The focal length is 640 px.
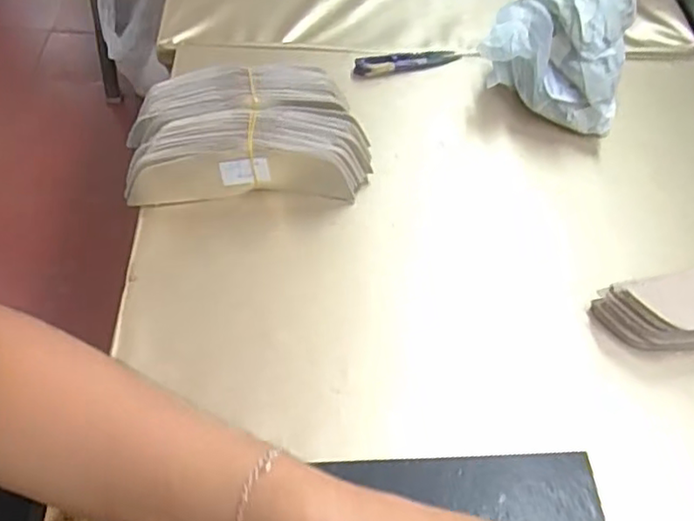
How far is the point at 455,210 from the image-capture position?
0.50 meters

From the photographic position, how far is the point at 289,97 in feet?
1.60

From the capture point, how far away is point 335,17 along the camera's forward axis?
633 millimetres

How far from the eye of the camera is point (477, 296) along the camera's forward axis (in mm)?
457

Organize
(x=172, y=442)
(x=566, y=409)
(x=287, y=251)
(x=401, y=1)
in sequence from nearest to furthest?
(x=172, y=442), (x=566, y=409), (x=287, y=251), (x=401, y=1)

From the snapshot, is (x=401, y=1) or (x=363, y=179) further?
(x=401, y=1)

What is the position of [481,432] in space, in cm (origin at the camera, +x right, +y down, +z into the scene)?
(8.4, 10.7, 40.1)

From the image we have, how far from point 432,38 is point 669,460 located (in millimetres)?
422

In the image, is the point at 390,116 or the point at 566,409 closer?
the point at 566,409

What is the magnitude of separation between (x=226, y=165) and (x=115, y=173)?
1.27m

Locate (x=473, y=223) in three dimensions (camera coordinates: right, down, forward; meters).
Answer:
(0.098, -0.029, 0.494)

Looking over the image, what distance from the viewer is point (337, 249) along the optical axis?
1.532ft

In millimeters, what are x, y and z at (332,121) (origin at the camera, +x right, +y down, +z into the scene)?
(-11, -103, 479)

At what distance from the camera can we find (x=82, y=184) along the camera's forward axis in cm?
161.3

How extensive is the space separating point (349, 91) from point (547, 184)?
18.8 centimetres

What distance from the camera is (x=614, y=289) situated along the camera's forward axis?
0.42 meters

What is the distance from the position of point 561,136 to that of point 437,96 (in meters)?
0.11

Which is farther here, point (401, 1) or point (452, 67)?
point (401, 1)

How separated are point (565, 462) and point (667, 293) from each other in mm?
140

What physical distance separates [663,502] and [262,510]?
0.27 meters

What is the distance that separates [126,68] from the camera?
3.024 ft

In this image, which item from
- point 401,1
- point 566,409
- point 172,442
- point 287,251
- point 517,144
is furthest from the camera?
point 401,1

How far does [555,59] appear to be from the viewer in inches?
20.53
